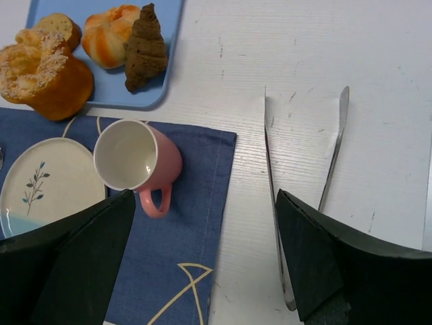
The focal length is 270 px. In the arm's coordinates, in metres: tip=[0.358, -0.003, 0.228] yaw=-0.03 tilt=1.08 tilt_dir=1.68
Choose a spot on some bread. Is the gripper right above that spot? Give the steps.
Bread: at (110, 33)
Spot straight below the gripper: (252, 206)
Error right in the image ≈ -0.198 m
Error up in the image ≈ 0.249 m
Image right, in the arm's axes = (cos(yaw), sin(yaw)) = (cos(-0.03), sin(-0.03)) = (1.000, -0.030)
Image up, in the arm's axes = (-sin(yaw), cos(yaw)) = (0.030, 1.000)
Move = error right × image right + error up × image up = -0.198 × (1.000, -0.030) + 0.249 × (0.030, 1.000) = (-0.191, 0.255) m
Goal = tip + move = (0.358, -0.003) + (-0.191, 0.255) = (0.167, 0.252) m
Length of the move = √((-0.191)² + 0.255²) = 0.319 m
Lined up (within 0.02 m)? 0.319 ≥ 0.02, so no
